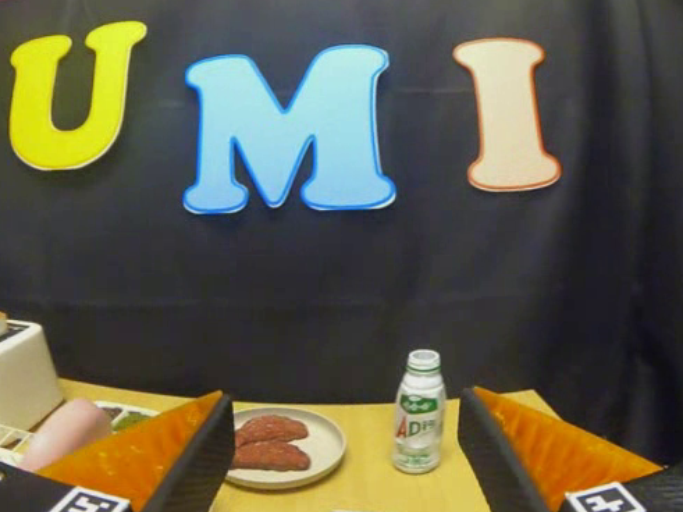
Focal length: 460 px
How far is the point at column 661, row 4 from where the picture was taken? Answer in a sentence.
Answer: From where the picture was taken, the point at column 661, row 4 is about 22.0 inches away.
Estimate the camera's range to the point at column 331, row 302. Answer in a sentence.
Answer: Measured from the camera, the point at column 331, row 302 is 28.9 inches away.
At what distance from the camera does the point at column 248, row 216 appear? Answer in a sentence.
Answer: Seen from the camera, the point at column 248, row 216 lies at a depth of 28.1 inches.
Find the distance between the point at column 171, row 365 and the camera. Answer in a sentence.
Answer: The range from the camera to the point at column 171, row 365 is 29.6 inches.
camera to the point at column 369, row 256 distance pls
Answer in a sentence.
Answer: The point at column 369, row 256 appears at a camera distance of 28.4 inches.
